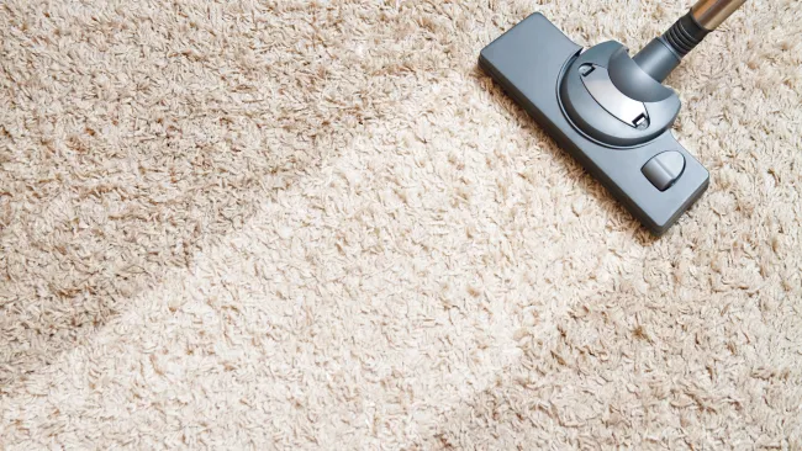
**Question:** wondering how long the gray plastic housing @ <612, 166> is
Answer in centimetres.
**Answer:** about 28.8 cm

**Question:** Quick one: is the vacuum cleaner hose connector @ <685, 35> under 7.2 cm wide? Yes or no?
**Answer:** yes

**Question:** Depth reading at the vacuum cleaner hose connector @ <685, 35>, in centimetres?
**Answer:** about 108.8 cm

